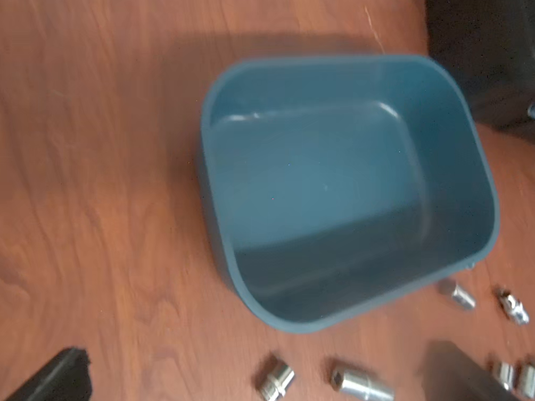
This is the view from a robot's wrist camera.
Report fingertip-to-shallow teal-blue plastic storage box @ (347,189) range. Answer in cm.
23.6cm
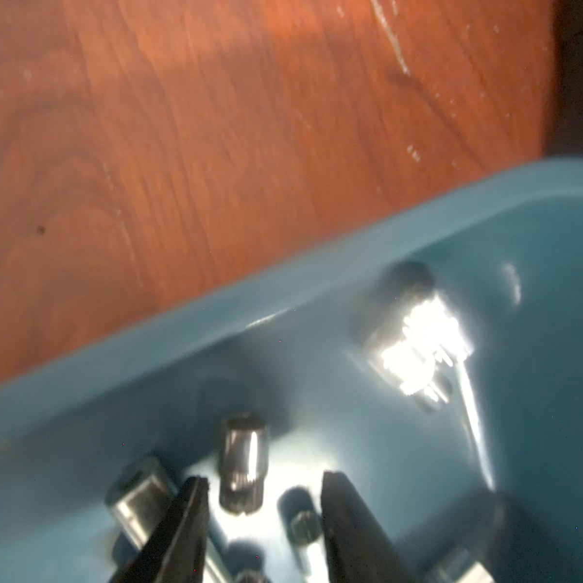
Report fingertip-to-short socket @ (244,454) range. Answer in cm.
1.2cm
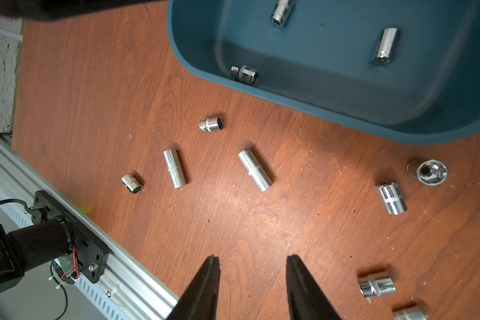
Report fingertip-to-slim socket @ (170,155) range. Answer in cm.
19.0cm
